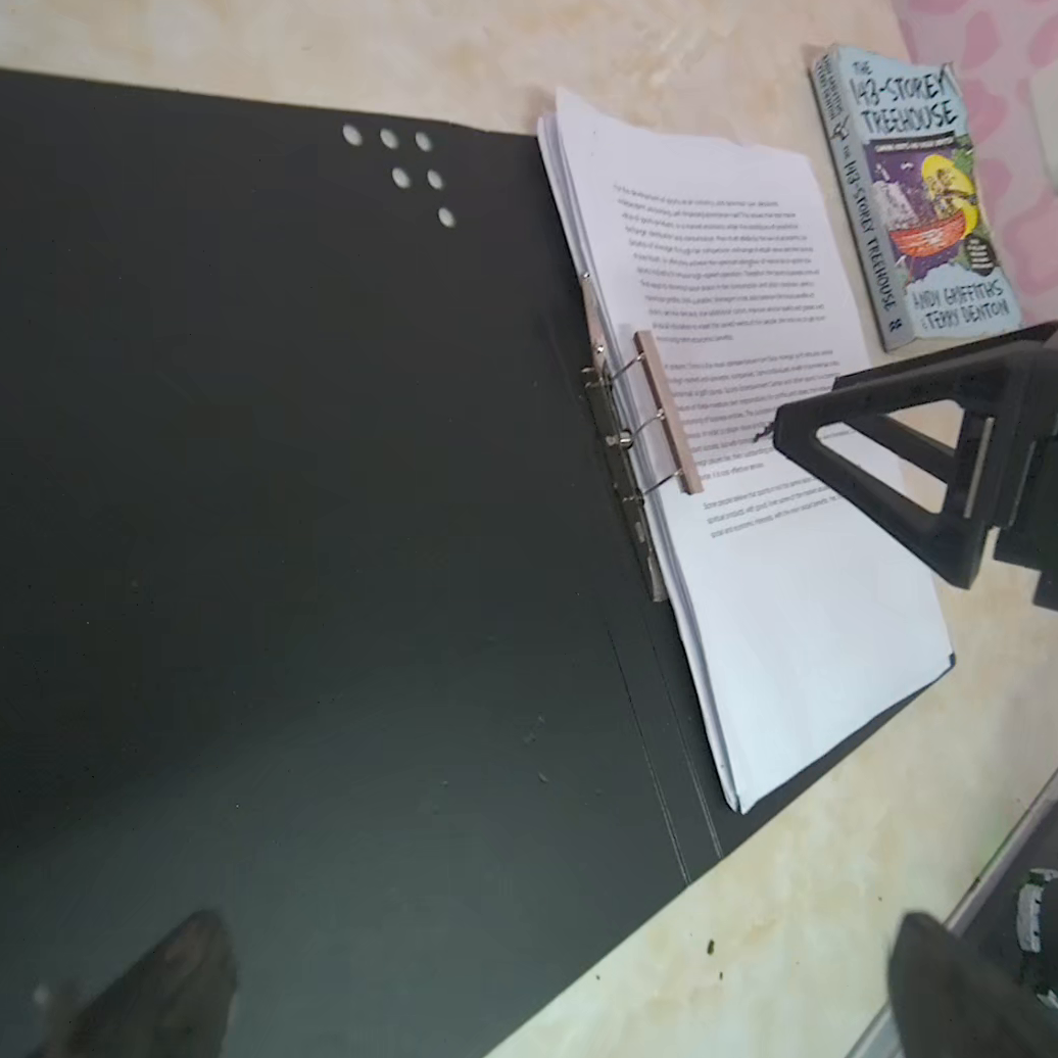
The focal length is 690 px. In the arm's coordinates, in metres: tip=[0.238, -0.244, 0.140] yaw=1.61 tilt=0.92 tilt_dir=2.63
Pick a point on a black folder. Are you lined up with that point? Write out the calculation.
Black folder: at (166, 609)
Spot straight below the gripper: (291, 861)
Offset right in the image ≈ -0.039 m
Offset up in the image ≈ 0.065 m
Image right, in the arm's axes = (cos(yaw), sin(yaw)) = (cos(1.61), sin(1.61)) = (-0.039, 0.999)
Image up, in the arm's axes = (-sin(yaw), cos(yaw)) = (-0.999, -0.039)
Move = offset right × image right + offset up × image up = -0.039 × (-0.039, 0.999) + 0.065 × (-0.999, -0.039) = (-0.063, -0.041) m
New position = tip + move = (0.238, -0.244) + (-0.063, -0.041) = (0.175, -0.285) m
Length of the move = √((-0.063)² + (-0.041)²) = 0.075 m
Lined up (within 0.02 m)? 0.075 ≥ 0.02, so no
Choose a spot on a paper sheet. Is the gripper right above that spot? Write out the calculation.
Paper sheet: at (698, 231)
Spot straight below the gripper: (291, 861)
Offset right in the image ≈ 0.178 m
Offset up in the image ≈ 0.275 m
Image right, in the arm's axes = (cos(yaw), sin(yaw)) = (cos(1.61), sin(1.61)) = (-0.039, 0.999)
Image up, in the arm's axes = (-sin(yaw), cos(yaw)) = (-0.999, -0.039)
Move = offset right × image right + offset up × image up = 0.178 × (-0.039, 0.999) + 0.275 × (-0.999, -0.039) = (-0.282, 0.167) m
New position = tip + move = (0.238, -0.244) + (-0.282, 0.167) = (-0.044, -0.077) m
Length of the move = √((-0.282)² + 0.167²) = 0.328 m
Lined up (within 0.02 m)? 0.328 ≥ 0.02, so no
